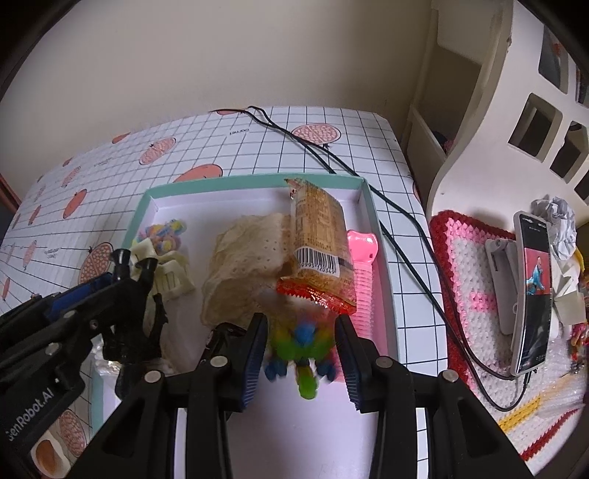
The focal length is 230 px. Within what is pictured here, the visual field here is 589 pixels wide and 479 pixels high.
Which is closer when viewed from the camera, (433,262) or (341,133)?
(433,262)

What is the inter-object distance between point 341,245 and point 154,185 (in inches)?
10.15

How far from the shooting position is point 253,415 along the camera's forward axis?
0.425 feet

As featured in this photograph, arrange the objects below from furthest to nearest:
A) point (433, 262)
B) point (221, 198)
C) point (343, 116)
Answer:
1. point (343, 116)
2. point (221, 198)
3. point (433, 262)

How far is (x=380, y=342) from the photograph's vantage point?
0.476ft

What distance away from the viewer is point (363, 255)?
157 mm

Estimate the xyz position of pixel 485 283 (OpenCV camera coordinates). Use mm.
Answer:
(200, 26, 182)

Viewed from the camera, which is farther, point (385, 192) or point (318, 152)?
point (318, 152)

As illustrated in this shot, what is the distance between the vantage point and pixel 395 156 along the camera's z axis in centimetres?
25.9

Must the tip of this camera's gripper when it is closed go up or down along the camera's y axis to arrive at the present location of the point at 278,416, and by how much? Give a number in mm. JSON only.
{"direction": "down", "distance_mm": 72}

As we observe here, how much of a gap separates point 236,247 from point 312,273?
5.4cm

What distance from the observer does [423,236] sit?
0.20 m

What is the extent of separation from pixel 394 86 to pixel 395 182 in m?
0.27

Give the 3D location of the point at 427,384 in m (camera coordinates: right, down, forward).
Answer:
(0.048, 0.046, 0.064)

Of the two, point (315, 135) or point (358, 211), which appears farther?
point (315, 135)

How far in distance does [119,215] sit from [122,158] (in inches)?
6.67

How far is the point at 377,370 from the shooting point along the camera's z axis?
0.07 meters

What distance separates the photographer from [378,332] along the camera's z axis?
0.486 ft

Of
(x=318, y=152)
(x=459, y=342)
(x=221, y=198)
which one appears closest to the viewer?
(x=459, y=342)

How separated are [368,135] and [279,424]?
1.156 feet

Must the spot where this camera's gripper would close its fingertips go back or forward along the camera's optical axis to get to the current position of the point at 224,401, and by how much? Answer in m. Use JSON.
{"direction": "back", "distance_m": 0.068}

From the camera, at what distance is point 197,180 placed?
19.6cm

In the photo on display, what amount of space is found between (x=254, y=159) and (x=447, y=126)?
1.340ft

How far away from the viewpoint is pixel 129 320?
0.10 meters

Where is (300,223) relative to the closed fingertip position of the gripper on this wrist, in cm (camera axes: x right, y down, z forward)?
(0.0, -5.8, 0.5)

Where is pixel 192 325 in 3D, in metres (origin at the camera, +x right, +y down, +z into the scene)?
(-0.083, 0.052, 0.160)

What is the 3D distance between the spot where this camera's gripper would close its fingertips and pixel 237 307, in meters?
0.04
